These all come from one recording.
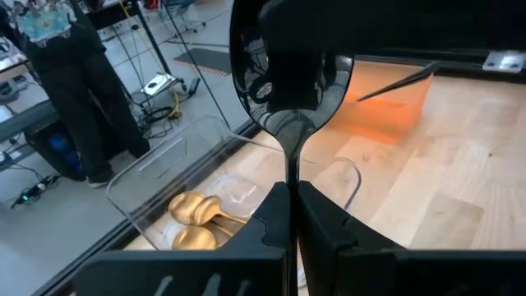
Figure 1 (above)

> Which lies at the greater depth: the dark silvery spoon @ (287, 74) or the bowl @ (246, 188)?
bowl
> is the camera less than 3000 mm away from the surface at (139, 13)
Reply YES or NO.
YES
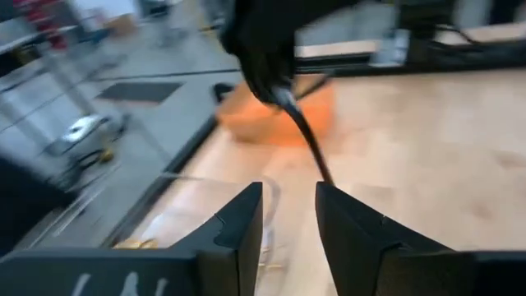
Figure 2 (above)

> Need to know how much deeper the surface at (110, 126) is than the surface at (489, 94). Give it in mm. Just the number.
2297
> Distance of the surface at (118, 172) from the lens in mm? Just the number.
2097
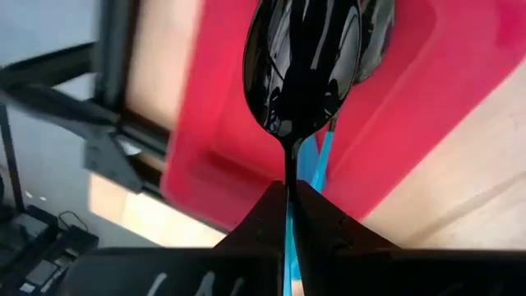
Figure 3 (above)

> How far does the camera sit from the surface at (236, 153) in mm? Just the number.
234
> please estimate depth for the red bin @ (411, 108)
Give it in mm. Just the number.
181
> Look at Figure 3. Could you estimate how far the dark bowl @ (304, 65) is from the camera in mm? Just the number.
78
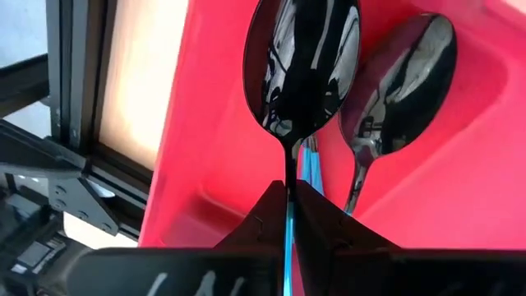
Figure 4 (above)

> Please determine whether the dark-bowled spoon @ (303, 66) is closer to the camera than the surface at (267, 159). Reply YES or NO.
YES
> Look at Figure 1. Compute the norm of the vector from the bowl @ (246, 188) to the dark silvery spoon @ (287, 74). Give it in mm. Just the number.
320
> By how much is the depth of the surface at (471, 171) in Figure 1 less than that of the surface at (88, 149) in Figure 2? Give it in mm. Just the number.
2103
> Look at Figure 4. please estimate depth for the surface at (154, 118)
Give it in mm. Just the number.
167
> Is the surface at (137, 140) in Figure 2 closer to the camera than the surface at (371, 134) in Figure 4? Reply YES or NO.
NO
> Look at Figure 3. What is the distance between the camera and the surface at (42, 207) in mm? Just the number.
1948
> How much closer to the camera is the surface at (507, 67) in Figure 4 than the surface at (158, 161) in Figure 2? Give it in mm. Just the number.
1953
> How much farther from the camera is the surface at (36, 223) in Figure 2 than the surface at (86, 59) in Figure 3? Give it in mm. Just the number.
1688
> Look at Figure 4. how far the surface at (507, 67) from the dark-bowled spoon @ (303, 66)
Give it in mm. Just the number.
93
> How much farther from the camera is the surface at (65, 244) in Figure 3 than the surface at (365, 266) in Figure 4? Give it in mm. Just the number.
1873
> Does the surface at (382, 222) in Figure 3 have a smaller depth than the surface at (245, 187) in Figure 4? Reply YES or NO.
NO
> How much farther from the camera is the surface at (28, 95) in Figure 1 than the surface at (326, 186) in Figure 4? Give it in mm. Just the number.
2168
